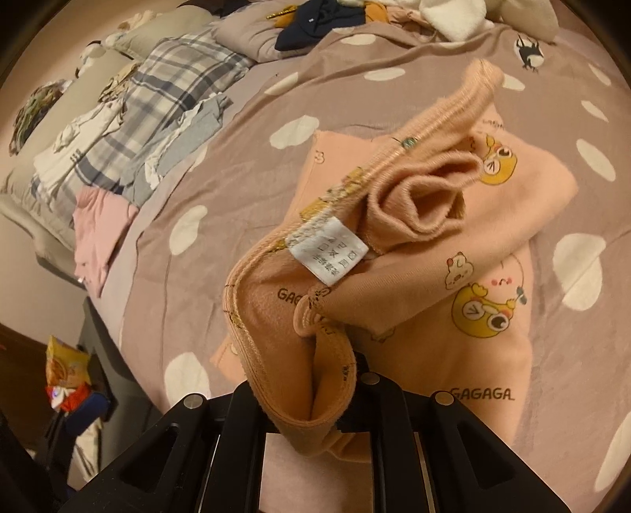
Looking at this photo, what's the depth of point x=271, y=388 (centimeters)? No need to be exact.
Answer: ~7 centimeters
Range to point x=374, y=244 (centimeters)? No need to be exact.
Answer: ~8 centimeters
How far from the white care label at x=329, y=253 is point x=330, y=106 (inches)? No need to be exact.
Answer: ~11 inches
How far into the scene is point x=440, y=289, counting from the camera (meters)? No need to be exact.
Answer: ~0.08 meters
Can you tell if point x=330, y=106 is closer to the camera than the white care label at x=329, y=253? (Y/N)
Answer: N
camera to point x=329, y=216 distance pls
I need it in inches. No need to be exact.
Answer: ~3 inches
